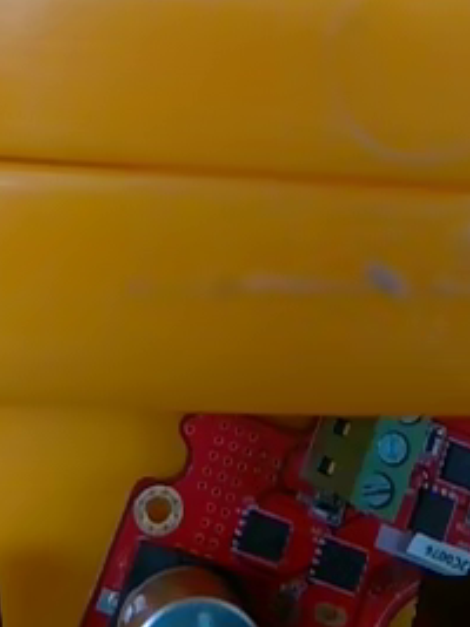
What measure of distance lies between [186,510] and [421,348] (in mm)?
69

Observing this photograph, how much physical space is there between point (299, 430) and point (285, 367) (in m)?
0.065

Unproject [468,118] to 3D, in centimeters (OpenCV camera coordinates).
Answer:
(1.5, -1.2, 5.8)

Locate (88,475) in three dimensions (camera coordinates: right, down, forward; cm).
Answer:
(-1.9, 2.1, 12.5)

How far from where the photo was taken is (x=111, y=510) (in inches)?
4.94

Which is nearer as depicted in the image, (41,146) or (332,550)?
(41,146)

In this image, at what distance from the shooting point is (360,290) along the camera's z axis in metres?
0.059

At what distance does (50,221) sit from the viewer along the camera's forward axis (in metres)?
0.056

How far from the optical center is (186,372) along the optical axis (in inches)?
2.35

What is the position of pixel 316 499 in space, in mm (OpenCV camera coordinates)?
(10, 23, 124)

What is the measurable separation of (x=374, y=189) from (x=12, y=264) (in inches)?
0.90

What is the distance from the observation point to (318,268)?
5.8cm

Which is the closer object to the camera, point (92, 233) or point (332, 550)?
point (92, 233)

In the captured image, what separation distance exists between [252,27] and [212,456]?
0.250ft

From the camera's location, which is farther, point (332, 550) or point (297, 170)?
point (332, 550)

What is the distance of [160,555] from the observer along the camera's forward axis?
4.78 inches

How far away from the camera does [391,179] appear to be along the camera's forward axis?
0.058m

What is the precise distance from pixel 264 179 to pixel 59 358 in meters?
0.017

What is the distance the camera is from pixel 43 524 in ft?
0.410

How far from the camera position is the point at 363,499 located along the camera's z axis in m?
0.114

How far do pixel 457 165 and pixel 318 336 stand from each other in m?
0.014
